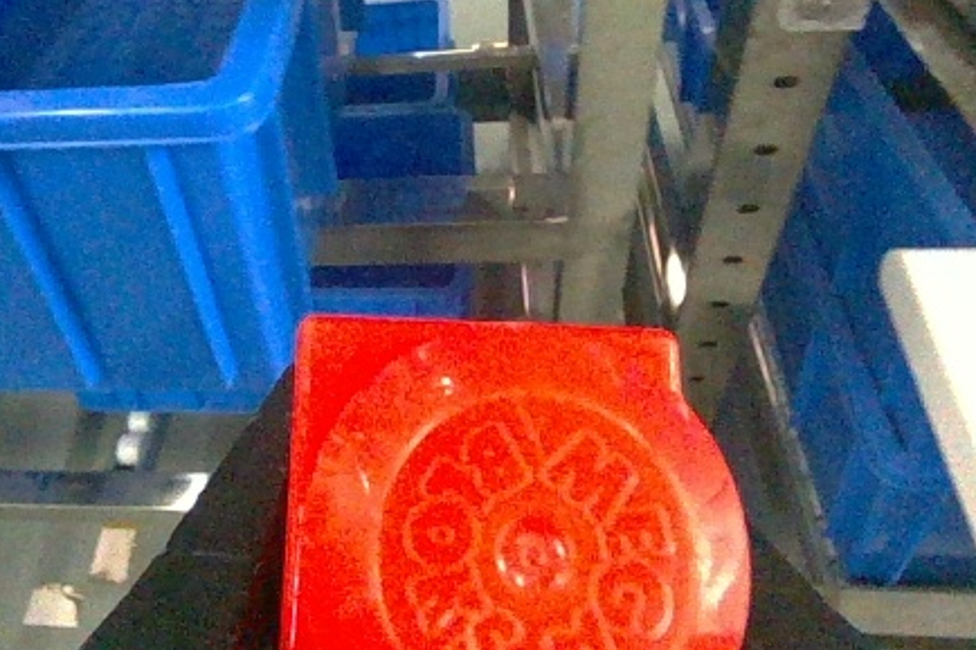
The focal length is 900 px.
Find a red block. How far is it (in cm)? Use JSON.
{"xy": [513, 527], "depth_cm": 6.6}
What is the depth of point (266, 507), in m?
0.072
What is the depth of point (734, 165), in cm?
52.1
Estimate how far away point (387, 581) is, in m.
0.064
